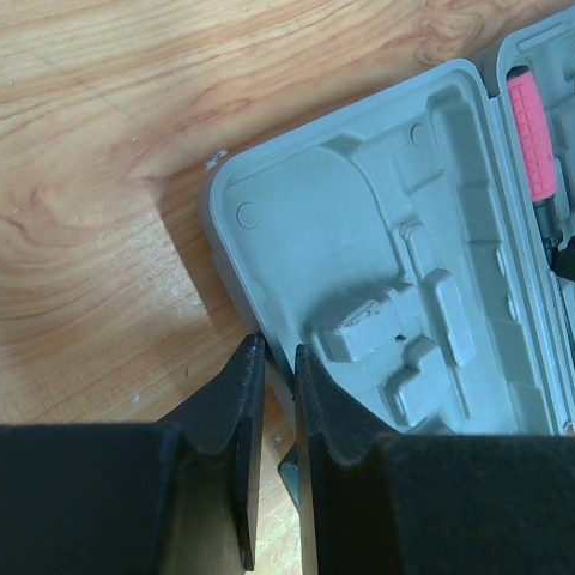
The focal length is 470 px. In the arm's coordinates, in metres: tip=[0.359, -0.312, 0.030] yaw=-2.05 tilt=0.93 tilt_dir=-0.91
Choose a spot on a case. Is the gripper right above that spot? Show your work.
Case: at (374, 234)
Going straight down, the gripper lands at: (255, 341)
Gap right in the image: about 0.045 m
Gap up in the image: about 0.039 m
Image right, in the arm's axes = (cos(yaw), sin(yaw)) = (cos(-2.05), sin(-2.05)) = (-0.461, -0.887)
Image up, in the arm's axes = (-sin(yaw), cos(yaw)) = (0.887, -0.461)
Move = gap right * image right + gap up * image up = 0.045 * (-0.461, -0.887) + 0.039 * (0.887, -0.461) = (0.014, -0.058) m
Target = tip + move = (0.359, -0.312) + (0.014, -0.058) = (0.373, -0.370) m
Length of the move = sqrt(0.014^2 + (-0.058)^2) = 0.060 m
Lined up (within 0.02 m)? 0.060 >= 0.02, so no
